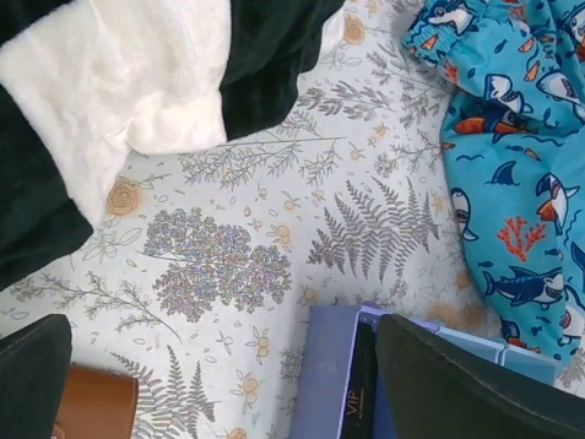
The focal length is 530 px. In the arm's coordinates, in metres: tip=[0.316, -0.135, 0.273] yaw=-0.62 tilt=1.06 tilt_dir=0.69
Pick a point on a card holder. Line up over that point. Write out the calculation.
Card holder: pixel (93, 424)
Spot straight below the gripper: (83, 318)
Gap right in the image ≈ 0.005 m
Gap up in the image ≈ -0.070 m
Image right, in the arm's axes = (cos(yaw), sin(yaw)) = (cos(-0.62), sin(-0.62)) = (0.814, -0.581)
Image up, in the arm's axes = (-sin(yaw), cos(yaw)) = (0.581, 0.814)
Move = gap right × image right + gap up × image up = 0.005 × (0.814, -0.581) + (-0.070) × (0.581, 0.814) = (-0.037, -0.060) m
New position = tip + move = (0.316, -0.135) + (-0.037, -0.060) = (0.279, -0.195) m
Length of the move = √((-0.037)² + (-0.060)²) = 0.070 m
Lined up before moving (within 0.02 m)? 0.070 ≥ 0.02, so no
